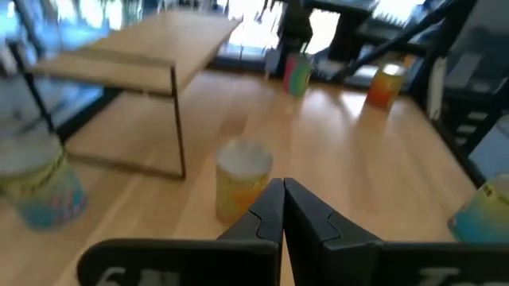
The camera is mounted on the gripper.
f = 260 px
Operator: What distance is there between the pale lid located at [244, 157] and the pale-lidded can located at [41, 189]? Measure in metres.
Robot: About 0.223m.
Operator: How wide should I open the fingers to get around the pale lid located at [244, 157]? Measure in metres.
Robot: About 0.065m.
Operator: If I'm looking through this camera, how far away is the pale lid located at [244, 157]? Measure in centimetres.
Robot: About 30.5cm.
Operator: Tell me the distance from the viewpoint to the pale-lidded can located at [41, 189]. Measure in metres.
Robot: About 0.275m.
